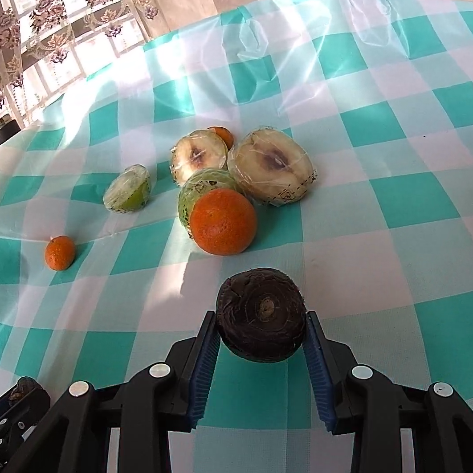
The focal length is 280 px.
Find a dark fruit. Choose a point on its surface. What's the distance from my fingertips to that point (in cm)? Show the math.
Where the fingertips would meet: pixel (262, 328), depth ≈ 12.9 cm
Dark fruit: pixel (259, 303), depth ≈ 11.1 cm
Forward = object depth - fingertip depth = 11.1 - 12.9 = -1.8 cm
Right of the fingertips ≈ -0.1 cm
Down from the fingertips ≈ -1.6 cm
Total distance = sqrt(forward^2 + right^2 + down^2) = sqrt((-1.8)^2 + (-0.1)^2 + (-1.6)^2) = 2.4 cm
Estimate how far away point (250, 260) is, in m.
0.181
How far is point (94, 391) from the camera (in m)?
0.064
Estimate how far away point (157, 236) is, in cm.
23.3
